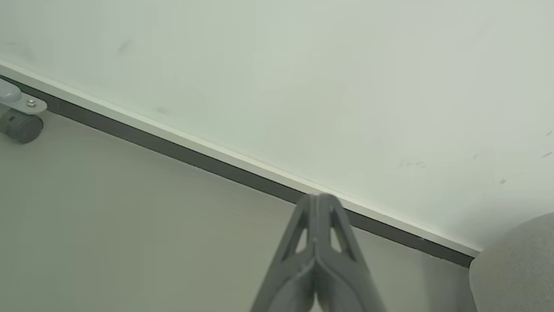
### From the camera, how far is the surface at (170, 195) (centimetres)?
Close to 71.2 cm.

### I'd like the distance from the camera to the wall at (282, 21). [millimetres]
Close to 599 mm.

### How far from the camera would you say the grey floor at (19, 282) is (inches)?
19.8 in or so.

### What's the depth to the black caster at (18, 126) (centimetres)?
The camera is 65.4 cm from the black caster at (18, 126).

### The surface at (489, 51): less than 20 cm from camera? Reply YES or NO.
NO.

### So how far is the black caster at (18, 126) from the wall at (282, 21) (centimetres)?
Roughly 48.2 cm.

